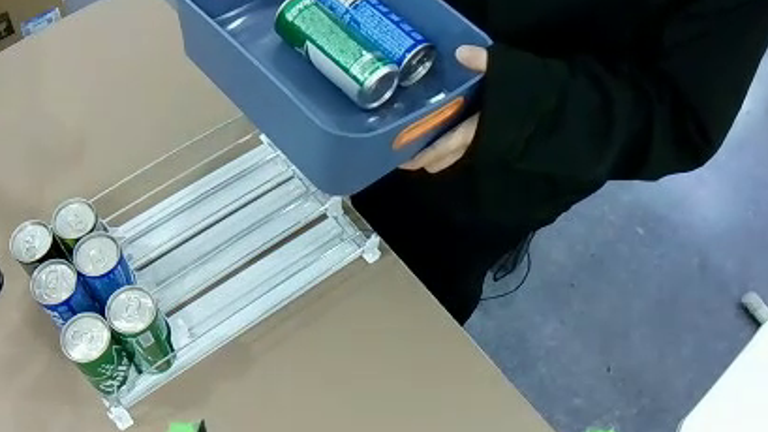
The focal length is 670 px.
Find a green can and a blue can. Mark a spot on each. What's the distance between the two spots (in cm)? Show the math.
Green can: pixel (367, 77), depth: about 60.9 cm
Blue can: pixel (367, 17), depth: about 63.4 cm
Difference in the image plane: about 6.9 cm
Depth difference = 63.4 - 60.9 = 2.5 cm
Total distance = sqrt(difference in the image plane^2 + depth difference^2) = sqrt(6.9^2 + 2.5^2) = 7.3 cm
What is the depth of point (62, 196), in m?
0.849
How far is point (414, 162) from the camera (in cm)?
61.1
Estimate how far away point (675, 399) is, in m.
1.758
